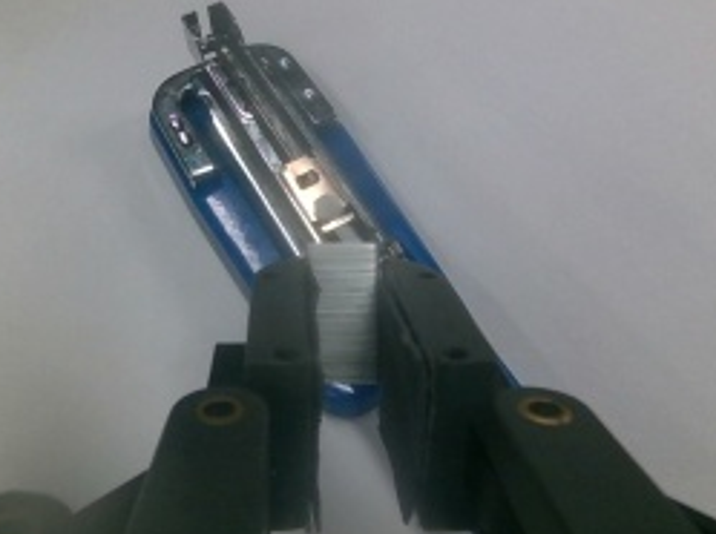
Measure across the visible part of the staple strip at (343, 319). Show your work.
Real size ≈ 2.3 cm
Edge pixels: (343, 242), (343, 386)
Apparent size = 386 − 242 = 144 px
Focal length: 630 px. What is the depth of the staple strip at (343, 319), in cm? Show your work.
Depth = focal length × real size ÷ apparent size = 630 × 2.3 ÷ 144 = 10.1 cm
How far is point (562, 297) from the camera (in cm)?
18.3
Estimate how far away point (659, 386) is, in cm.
16.8
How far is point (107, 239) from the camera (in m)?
0.206
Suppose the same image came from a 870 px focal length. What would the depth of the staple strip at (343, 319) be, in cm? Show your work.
Depth = focal length × real size ÷ apparent size = 870 × 2.3 ÷ 144 = 13.9 cm
